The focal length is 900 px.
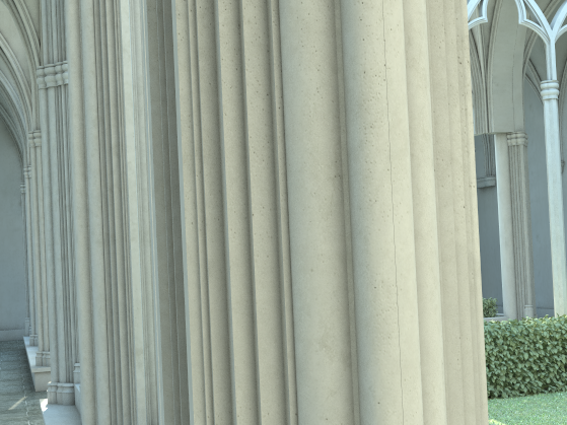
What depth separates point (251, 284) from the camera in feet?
6.18

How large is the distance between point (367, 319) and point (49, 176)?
28.8 ft

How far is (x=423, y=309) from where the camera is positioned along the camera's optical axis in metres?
1.85

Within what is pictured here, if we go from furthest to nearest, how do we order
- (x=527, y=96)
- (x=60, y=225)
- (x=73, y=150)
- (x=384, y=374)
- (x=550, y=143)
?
1. (x=527, y=96)
2. (x=550, y=143)
3. (x=60, y=225)
4. (x=73, y=150)
5. (x=384, y=374)

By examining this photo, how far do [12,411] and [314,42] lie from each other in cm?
1119

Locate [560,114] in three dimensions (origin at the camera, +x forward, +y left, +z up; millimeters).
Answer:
(22537, -7013, 2493)

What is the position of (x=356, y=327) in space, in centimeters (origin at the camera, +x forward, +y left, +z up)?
(178, -15, -23)

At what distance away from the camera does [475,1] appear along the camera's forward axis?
11.7 meters

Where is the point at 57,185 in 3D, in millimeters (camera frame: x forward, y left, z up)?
(9993, 2465, 295)

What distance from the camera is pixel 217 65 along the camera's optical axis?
6.33 ft

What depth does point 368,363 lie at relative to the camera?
1.74 meters

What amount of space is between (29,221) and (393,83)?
58.9 ft

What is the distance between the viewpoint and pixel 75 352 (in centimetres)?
981

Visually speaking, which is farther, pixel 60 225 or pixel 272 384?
pixel 60 225

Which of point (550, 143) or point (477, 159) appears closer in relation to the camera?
point (550, 143)

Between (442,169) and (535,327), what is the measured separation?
364 inches

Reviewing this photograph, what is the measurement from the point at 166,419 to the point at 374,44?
1114 millimetres

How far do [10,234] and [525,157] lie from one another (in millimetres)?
15787

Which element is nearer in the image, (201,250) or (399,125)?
(399,125)

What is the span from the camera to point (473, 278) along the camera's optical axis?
6.83 feet

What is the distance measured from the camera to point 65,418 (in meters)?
8.83

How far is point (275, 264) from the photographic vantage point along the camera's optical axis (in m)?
1.87

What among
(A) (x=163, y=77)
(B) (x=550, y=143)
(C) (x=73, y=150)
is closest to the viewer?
(A) (x=163, y=77)
